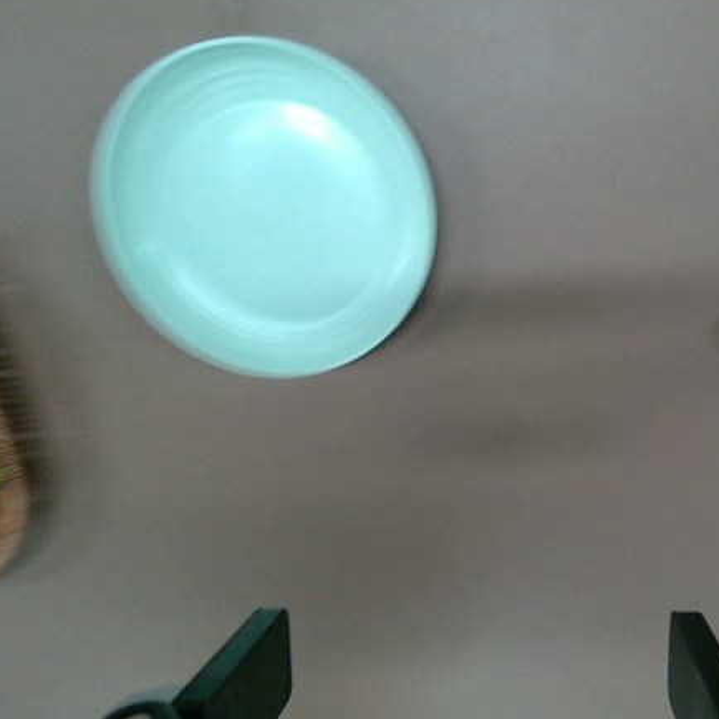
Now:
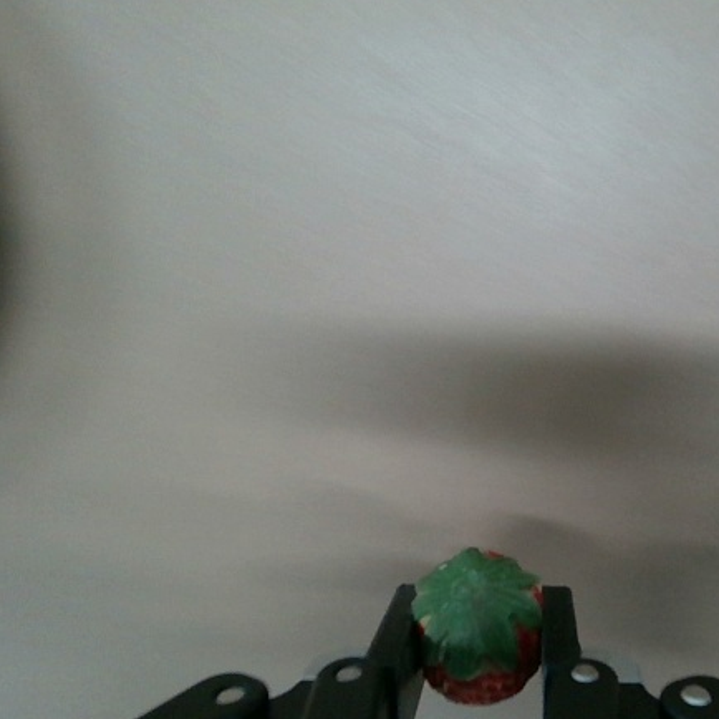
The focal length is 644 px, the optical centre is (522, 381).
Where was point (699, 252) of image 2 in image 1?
out of view
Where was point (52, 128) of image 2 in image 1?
[458, 162]
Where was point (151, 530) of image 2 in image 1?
[519, 337]
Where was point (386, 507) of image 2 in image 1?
[625, 301]
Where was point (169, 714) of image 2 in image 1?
on the gripper
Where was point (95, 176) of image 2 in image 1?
[479, 180]
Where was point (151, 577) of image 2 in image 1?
[521, 359]
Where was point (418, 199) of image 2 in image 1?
[623, 161]
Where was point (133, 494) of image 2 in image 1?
[509, 322]
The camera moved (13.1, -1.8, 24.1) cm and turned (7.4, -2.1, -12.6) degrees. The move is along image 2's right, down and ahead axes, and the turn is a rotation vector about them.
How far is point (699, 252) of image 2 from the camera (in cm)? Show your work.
In image 1: out of view, so can't triangulate
Depth by eye ≈ 17.3 cm
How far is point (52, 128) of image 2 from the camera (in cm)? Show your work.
In image 1: (458, 162)
Lens distortion: small
With the camera's turn undone = (458, 162) rotated by (-7.4, 2.1, 12.6) degrees = (522, 245)
Disparity in x = 522 - 52 = 470 px
Pixels from centre = 522 - 522 = 0 px
Depth = (focal length * move right - pixels from centre * move ahead) / disparity = (644 * 13.1 - 0 * 24.1) / 470 = (8436.4 - 0) / 470 = 8436.4 / 470 = 17.9 cm
